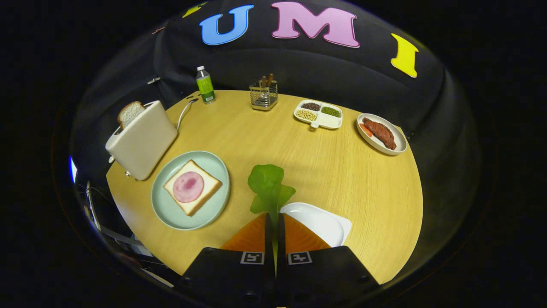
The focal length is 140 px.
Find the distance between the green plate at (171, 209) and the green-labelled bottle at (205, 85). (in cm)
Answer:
roughly 54.8 cm
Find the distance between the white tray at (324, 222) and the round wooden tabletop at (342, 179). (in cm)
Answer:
roughly 11.4 cm
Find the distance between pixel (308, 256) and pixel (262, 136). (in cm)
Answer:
roughly 34.9 cm
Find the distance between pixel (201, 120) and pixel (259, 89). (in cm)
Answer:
roughly 25.2 cm
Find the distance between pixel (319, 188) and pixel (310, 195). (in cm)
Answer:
roughly 2.7 cm
